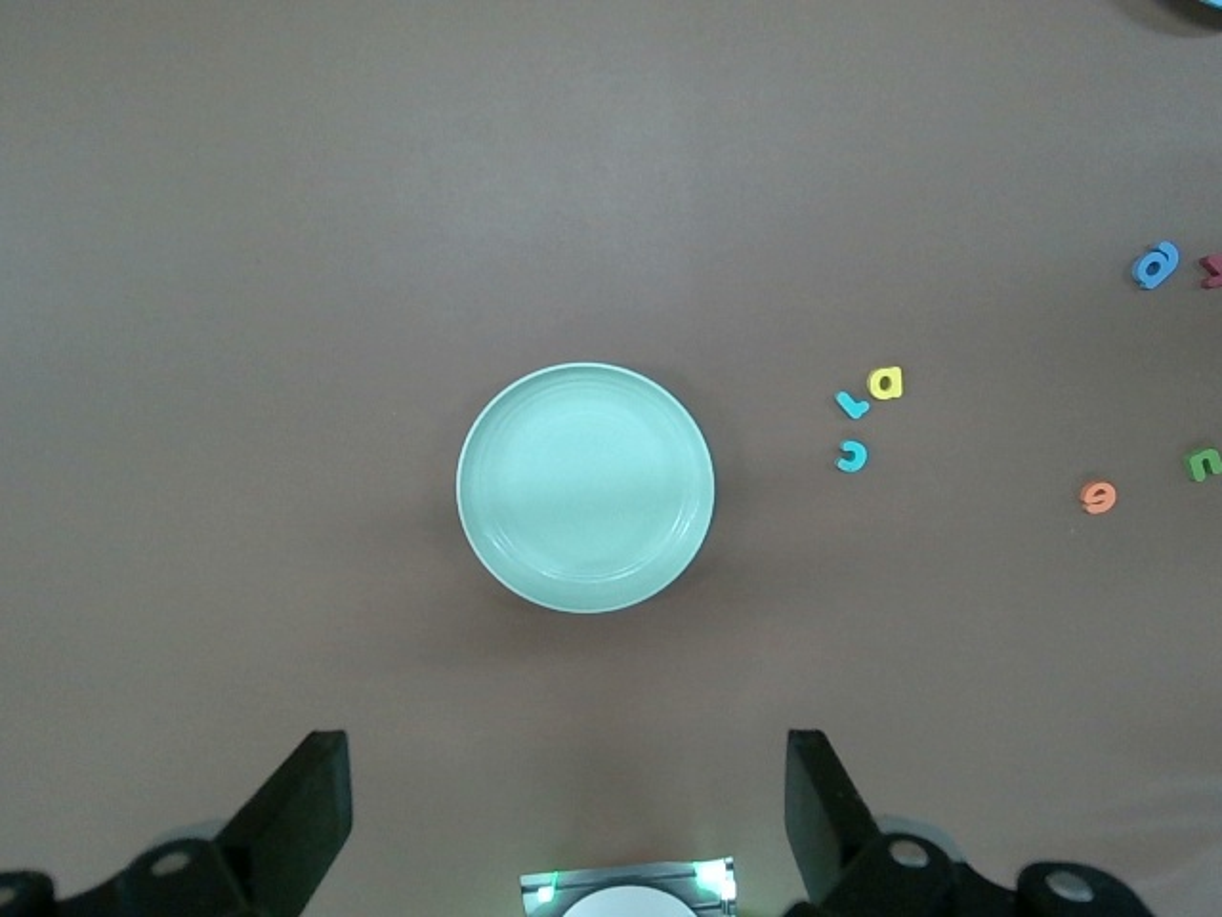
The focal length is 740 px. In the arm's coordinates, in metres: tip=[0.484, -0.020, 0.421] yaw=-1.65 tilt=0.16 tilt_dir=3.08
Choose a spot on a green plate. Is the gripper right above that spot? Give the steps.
Green plate: at (583, 463)
Where the gripper would land: (600, 415)
Gap right in the image ≈ -0.015 m
Gap up in the image ≈ -0.038 m
Image right, in the arm's axes = (cos(yaw), sin(yaw)) = (cos(-1.65), sin(-1.65)) = (-0.079, -0.997)
Image up, in the arm's axes = (-sin(yaw), cos(yaw)) = (0.997, -0.079)
Move = gap right × image right + gap up × image up = -0.015 × (-0.079, -0.997) + (-0.038) × (0.997, -0.079) = (-0.037, 0.018) m
New position = tip + move = (0.484, -0.020) + (-0.037, 0.018) = (0.447, -0.002) m
Distance to move = √((-0.037)² + 0.018²) = 0.041 m
Lined up (within 0.02 m)? 0.041 ≥ 0.02, so no
